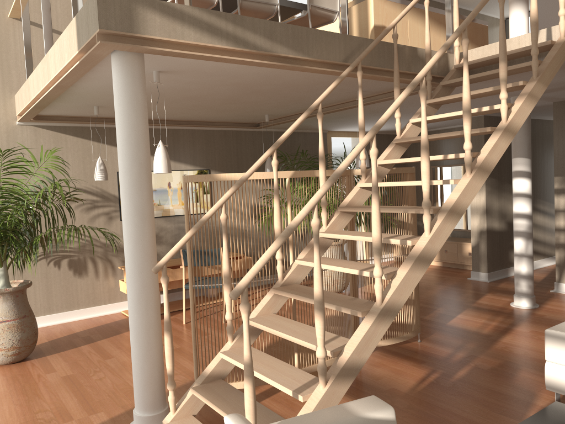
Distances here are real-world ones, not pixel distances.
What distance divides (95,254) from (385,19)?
450 cm

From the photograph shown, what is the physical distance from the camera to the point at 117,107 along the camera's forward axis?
3037mm

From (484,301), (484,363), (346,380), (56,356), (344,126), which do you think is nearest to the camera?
(346,380)

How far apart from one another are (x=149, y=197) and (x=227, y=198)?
49cm

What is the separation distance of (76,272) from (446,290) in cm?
480

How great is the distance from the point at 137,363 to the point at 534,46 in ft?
11.5

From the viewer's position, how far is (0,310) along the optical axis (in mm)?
4432

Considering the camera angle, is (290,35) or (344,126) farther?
(344,126)

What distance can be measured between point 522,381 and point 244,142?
4.98m

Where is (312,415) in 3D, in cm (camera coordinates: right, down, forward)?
(13, 85, 204)

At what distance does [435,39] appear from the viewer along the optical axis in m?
6.08

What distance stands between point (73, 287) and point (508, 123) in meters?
5.13

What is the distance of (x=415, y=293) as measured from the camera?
14.8ft

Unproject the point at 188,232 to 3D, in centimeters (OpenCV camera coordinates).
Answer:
(-57, 13, 299)

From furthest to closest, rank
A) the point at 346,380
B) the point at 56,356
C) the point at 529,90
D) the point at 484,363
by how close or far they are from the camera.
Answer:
1. the point at 56,356
2. the point at 484,363
3. the point at 529,90
4. the point at 346,380

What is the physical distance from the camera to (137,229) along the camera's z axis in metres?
3.06

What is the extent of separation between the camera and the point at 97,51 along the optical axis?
2953 mm

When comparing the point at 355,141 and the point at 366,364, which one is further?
the point at 355,141

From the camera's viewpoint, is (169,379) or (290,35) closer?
(169,379)

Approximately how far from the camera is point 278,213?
3.36 meters

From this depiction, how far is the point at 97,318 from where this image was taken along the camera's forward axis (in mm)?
6028

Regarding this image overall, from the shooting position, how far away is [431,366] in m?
4.01

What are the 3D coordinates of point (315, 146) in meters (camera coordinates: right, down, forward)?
(0.56, -1.10, 8.17)
